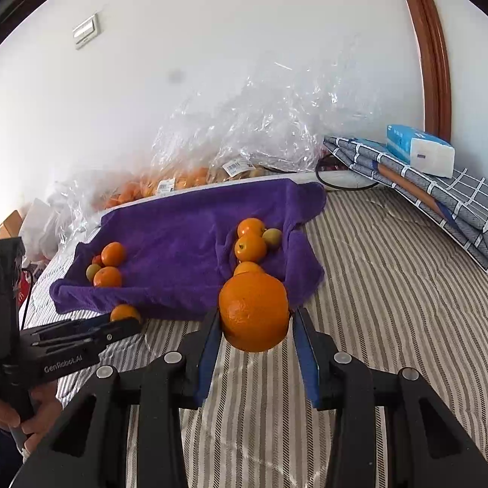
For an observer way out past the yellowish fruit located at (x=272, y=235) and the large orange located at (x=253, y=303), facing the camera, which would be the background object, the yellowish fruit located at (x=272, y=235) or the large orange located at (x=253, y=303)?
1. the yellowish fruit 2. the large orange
2

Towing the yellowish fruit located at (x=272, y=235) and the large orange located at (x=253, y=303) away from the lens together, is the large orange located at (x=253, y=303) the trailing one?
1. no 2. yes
2

